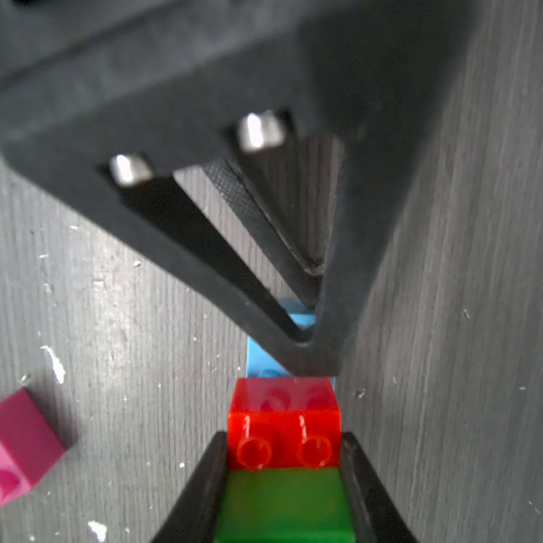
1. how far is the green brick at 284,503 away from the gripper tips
2.2 cm
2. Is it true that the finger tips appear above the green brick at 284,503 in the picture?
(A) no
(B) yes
B
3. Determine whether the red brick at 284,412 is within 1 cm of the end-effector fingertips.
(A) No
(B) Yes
A
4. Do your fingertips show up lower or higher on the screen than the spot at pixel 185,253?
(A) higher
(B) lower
B
